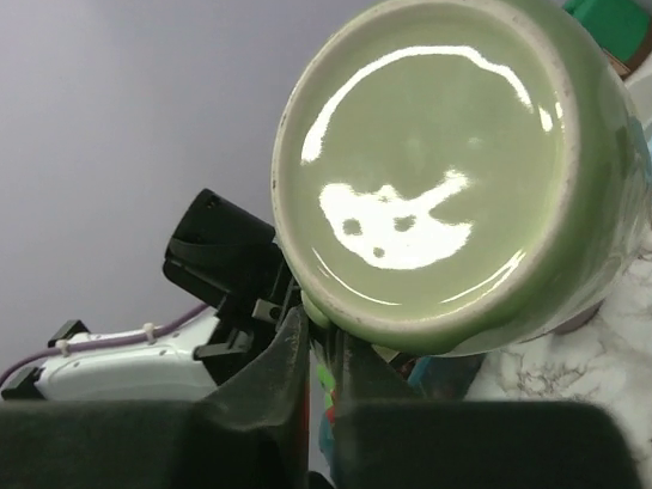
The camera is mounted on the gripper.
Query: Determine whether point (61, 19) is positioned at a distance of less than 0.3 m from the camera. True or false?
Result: false
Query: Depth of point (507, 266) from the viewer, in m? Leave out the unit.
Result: 0.089
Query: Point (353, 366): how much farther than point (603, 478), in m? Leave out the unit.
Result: 0.066
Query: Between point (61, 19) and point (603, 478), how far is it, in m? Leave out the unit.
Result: 0.905
